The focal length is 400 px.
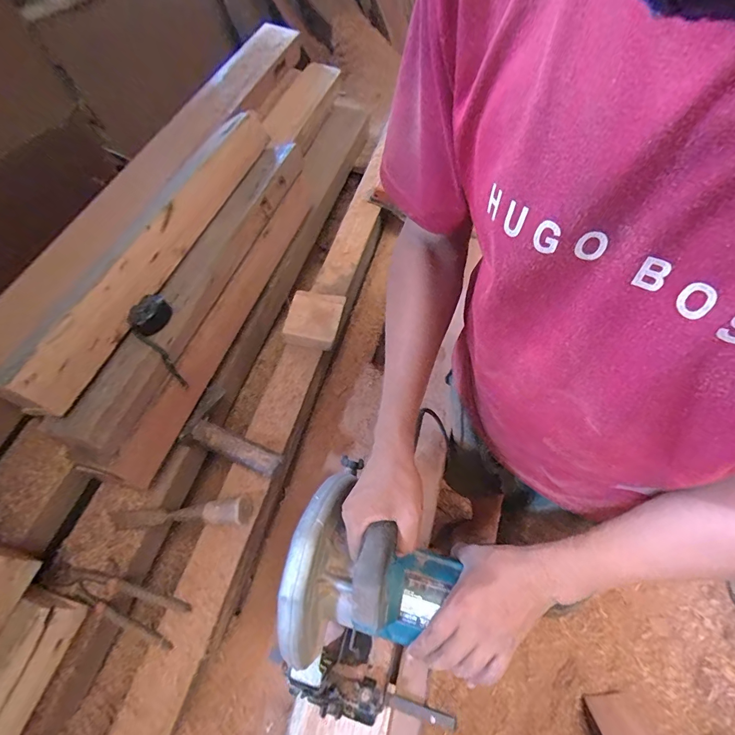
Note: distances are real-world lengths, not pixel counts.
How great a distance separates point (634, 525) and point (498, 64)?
355mm

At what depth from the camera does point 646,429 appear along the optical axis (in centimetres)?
25.7

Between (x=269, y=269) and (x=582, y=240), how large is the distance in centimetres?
75.5

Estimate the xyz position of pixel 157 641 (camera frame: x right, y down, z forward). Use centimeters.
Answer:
(-28.0, 36.6, 52.9)

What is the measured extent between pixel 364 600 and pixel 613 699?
110.0cm

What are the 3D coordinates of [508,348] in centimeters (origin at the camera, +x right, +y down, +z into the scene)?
(11.1, -1.5, 31.2)

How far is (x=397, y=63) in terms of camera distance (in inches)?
75.20

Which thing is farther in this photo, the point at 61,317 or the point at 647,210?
the point at 61,317

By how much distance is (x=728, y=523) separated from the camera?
0.287 metres

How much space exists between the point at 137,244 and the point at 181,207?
134 millimetres

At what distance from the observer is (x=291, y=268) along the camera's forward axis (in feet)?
3.201

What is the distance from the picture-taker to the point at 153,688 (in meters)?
0.504

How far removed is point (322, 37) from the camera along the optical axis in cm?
182.0

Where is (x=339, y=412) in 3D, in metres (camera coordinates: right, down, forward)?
(-0.057, 0.090, 0.796)

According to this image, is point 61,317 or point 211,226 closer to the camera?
point 61,317

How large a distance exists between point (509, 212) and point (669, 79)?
88 millimetres

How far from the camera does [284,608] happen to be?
39.7 centimetres

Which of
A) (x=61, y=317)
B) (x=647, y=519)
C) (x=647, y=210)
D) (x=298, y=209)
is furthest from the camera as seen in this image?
(x=298, y=209)

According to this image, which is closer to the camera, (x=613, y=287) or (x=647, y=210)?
(x=647, y=210)

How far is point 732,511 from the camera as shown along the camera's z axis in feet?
0.938

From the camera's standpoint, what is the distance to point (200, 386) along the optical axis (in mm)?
704

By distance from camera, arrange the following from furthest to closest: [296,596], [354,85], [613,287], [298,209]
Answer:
[354,85] → [298,209] → [296,596] → [613,287]

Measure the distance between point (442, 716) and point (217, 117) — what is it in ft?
4.307
